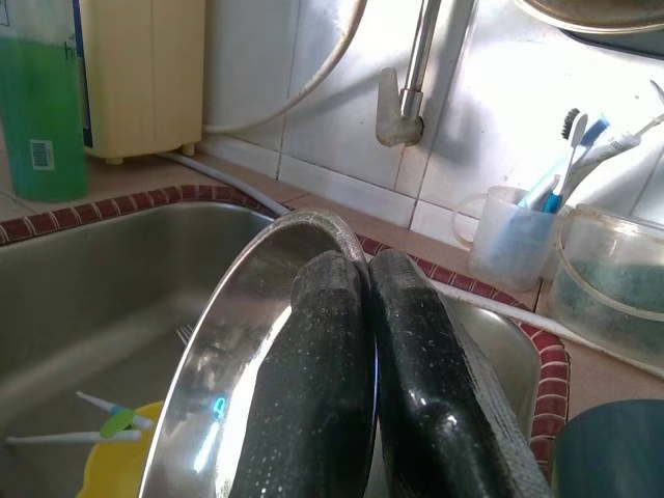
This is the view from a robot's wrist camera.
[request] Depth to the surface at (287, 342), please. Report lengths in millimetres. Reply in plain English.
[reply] From the lens, the surface at (287, 342) is about 66 millimetres away.
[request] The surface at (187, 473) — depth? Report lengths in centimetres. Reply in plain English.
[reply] The surface at (187, 473) is at a depth of 19 centimetres.
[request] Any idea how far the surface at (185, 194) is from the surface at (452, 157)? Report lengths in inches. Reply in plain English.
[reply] Between the surface at (185, 194) and the surface at (452, 157), the distance is 12 inches.
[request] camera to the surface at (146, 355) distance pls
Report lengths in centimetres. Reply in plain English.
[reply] The surface at (146, 355) is at a depth of 44 centimetres.
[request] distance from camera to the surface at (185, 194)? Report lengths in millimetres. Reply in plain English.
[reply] Relative to the camera, the surface at (185, 194) sits at a depth of 468 millimetres.
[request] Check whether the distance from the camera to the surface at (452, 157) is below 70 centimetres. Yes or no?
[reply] Yes.
